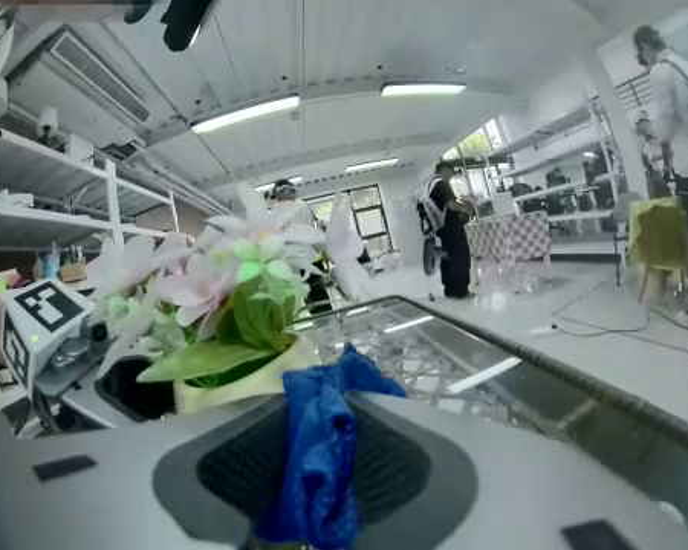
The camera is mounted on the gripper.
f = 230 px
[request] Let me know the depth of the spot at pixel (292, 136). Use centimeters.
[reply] 356.4 cm
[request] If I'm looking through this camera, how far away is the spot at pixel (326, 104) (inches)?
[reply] 114.8 in
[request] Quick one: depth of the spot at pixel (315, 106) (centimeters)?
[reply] 289.2 cm
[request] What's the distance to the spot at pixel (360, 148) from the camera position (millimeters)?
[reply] 4531 mm
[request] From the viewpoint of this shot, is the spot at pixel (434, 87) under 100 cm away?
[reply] no
